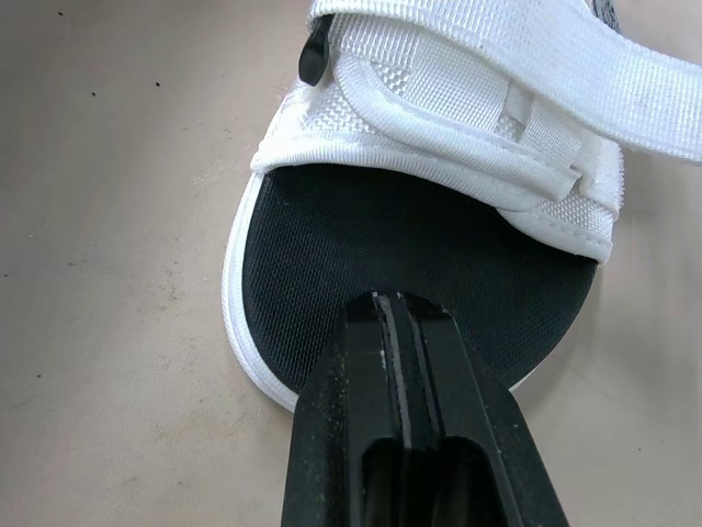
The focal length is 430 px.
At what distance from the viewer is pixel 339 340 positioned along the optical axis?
71 mm

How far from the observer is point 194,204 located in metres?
0.12

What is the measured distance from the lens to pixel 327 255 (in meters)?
0.10

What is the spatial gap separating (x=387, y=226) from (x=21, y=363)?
0.290ft

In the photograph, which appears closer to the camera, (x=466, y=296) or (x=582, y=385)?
(x=466, y=296)

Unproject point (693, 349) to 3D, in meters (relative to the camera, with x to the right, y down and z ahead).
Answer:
(0.128, 0.032, 0.157)

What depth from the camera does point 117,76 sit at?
124mm

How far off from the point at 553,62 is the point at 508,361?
0.232ft

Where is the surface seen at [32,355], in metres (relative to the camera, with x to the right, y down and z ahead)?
(-0.071, 0.020, 0.094)

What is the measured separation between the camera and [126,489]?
0.298 ft

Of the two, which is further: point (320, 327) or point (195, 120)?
point (195, 120)

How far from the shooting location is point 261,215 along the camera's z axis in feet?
0.32

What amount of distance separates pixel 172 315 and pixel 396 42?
0.263 ft

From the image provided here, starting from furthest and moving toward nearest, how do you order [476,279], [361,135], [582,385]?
[582,385], [476,279], [361,135]

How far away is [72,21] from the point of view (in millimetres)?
126

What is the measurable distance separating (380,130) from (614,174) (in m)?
0.07

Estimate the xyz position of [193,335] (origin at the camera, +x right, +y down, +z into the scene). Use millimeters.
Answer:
(-38, 18, 105)

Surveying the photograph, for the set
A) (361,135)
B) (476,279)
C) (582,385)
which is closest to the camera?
(361,135)

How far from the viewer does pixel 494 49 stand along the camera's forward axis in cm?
8.4

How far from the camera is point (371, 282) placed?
10.4 cm

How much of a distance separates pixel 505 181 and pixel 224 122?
83 mm

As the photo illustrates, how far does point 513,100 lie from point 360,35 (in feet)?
0.11

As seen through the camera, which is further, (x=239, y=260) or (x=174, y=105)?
(x=174, y=105)
